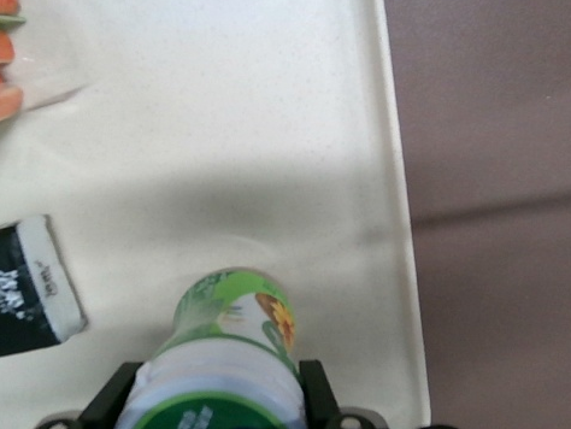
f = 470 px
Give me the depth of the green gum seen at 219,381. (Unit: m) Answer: 0.115m
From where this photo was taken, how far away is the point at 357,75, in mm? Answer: 182mm
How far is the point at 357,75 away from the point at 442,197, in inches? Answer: 2.4in
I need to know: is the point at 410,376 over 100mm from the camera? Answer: Yes
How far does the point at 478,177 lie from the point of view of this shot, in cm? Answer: 19.2cm
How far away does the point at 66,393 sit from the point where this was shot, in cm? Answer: 21.9cm
